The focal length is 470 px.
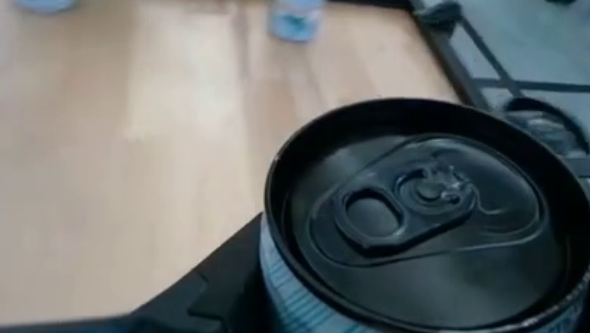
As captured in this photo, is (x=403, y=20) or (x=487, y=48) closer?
(x=403, y=20)

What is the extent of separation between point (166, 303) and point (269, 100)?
1.277 ft

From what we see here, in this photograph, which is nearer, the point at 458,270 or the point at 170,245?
the point at 458,270

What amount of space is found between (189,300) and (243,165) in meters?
0.32

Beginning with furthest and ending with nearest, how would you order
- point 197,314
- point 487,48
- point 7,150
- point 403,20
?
point 487,48
point 403,20
point 7,150
point 197,314

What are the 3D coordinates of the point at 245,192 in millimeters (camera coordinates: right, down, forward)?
(-37, 20, 372)

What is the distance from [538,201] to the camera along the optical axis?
0.09m

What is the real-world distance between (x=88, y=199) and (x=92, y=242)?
0.118 feet

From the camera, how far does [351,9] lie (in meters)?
0.60

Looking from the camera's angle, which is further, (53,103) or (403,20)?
(403,20)

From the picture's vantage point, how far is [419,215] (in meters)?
0.09

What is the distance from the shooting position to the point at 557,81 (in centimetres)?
227.5

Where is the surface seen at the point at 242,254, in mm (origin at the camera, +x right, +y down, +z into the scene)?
(-9, 16, 85)

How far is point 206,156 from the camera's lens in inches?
15.36

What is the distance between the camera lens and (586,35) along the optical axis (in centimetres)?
273.1

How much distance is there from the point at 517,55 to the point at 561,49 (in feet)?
1.32

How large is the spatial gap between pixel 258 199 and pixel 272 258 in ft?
0.95

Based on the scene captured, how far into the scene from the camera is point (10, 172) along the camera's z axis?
0.35 meters

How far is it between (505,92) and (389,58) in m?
1.81

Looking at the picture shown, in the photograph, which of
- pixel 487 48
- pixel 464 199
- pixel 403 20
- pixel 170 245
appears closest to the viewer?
pixel 464 199

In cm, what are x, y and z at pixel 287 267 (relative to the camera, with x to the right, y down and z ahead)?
(-0.1, 1.7, 7.8)

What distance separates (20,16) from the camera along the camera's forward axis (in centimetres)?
46.3

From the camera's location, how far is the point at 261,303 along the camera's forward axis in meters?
0.09
